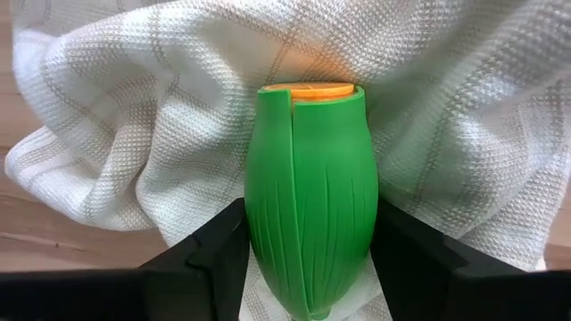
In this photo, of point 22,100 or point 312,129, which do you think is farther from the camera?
point 22,100

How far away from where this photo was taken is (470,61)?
0.230 feet

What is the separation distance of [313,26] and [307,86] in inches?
0.64

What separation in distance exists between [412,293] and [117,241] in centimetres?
15.9

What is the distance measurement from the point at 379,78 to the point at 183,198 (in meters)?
0.085

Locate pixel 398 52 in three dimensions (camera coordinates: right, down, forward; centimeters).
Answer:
(3.1, -3.0, 7.9)

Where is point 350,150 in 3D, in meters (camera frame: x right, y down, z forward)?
(0.017, -0.003, 0.079)

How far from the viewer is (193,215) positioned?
0.384 ft

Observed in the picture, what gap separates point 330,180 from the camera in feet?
0.256

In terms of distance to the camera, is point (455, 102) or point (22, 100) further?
point (22, 100)

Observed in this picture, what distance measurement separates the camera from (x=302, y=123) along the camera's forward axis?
0.249ft

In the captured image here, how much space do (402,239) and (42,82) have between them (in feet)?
0.402

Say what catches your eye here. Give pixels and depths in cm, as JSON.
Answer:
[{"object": "white checked cloth", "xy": [134, 117], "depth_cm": 10.7}]

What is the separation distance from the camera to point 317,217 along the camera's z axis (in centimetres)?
8.0

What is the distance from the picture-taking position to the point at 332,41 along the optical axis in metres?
0.081

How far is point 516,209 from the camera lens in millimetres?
84

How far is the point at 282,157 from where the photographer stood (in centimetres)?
7.8

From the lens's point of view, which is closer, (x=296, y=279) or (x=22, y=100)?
(x=296, y=279)
